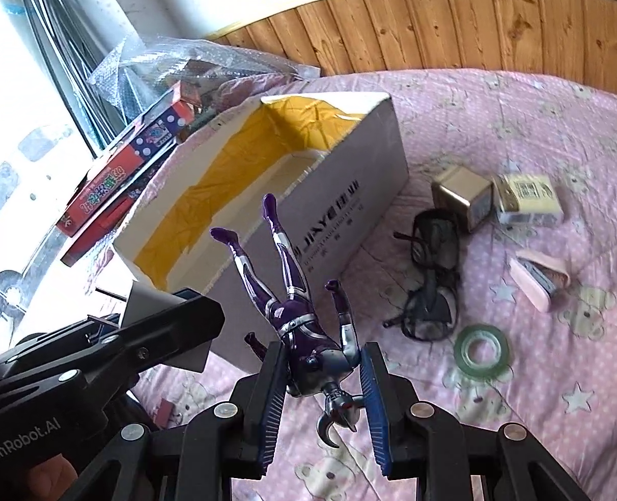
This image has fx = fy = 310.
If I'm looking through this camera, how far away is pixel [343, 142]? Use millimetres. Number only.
265

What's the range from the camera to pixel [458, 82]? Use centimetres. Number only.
50

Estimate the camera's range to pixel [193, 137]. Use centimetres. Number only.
63

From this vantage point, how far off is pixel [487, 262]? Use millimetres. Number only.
269

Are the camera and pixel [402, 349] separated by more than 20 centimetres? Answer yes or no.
Yes

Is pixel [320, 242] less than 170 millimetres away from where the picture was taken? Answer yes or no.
No

